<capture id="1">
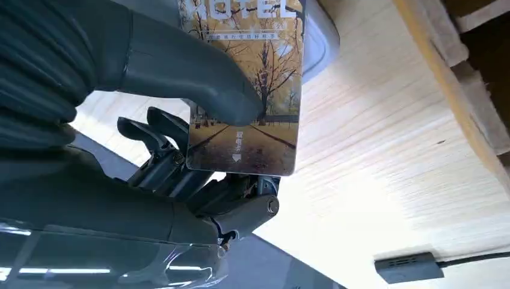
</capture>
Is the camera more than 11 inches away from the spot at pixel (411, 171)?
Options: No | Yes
No
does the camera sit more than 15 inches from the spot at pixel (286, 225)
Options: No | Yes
No
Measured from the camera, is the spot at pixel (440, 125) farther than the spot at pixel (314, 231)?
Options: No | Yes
No
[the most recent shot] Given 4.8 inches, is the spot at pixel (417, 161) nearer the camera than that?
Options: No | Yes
No
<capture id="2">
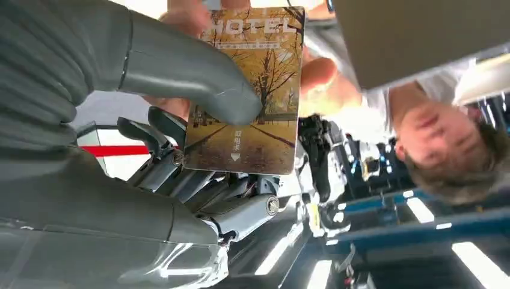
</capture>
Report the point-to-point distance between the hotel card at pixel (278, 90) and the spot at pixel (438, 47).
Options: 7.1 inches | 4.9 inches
7.1 inches
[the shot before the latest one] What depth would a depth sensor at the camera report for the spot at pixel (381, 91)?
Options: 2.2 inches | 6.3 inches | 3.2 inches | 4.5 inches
6.3 inches
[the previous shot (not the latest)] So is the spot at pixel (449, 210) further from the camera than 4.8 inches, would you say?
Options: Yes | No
Yes
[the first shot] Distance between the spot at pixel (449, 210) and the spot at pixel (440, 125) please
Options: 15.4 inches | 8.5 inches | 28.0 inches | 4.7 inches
4.7 inches
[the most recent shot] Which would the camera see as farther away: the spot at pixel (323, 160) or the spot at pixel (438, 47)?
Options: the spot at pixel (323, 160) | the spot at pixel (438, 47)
the spot at pixel (323, 160)
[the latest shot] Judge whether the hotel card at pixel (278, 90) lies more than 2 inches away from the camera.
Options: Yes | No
Yes
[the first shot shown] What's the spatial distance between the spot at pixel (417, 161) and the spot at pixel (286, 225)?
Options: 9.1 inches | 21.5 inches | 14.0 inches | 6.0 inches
6.0 inches
